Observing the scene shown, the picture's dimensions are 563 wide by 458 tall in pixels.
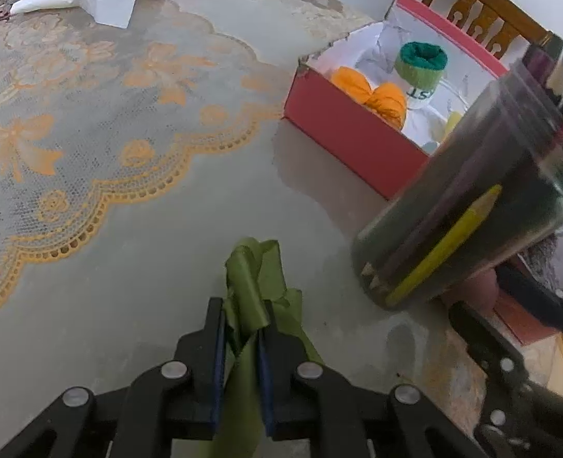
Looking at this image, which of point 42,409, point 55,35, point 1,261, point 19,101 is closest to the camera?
point 42,409

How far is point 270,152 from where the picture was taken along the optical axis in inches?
7.88

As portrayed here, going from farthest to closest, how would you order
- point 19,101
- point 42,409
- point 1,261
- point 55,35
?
1. point 55,35
2. point 19,101
3. point 1,261
4. point 42,409

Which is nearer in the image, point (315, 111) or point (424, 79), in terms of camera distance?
point (315, 111)

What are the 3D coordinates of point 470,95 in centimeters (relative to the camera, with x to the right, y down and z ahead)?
(19.4, -12.9, 25.6)

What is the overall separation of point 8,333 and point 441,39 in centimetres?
39.1

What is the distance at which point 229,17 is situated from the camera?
0.280 m

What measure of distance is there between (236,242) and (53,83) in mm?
194

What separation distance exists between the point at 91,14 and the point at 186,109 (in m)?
0.189

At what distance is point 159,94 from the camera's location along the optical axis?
19.9cm

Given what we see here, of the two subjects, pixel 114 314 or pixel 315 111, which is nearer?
pixel 114 314

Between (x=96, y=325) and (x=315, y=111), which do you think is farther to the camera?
(x=315, y=111)

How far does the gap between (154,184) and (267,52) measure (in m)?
0.177

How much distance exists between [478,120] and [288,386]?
0.106 metres

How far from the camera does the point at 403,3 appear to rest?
231 mm

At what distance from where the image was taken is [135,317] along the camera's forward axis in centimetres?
13.2

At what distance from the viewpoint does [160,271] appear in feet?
0.478

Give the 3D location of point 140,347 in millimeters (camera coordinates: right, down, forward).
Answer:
(-63, 55, 127)

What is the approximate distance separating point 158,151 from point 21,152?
9.5 centimetres

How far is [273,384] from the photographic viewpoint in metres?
0.075

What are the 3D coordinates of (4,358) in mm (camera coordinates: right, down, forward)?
(-130, 64, 99)

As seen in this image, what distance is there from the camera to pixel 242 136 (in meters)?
0.201

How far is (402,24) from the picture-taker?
248 millimetres
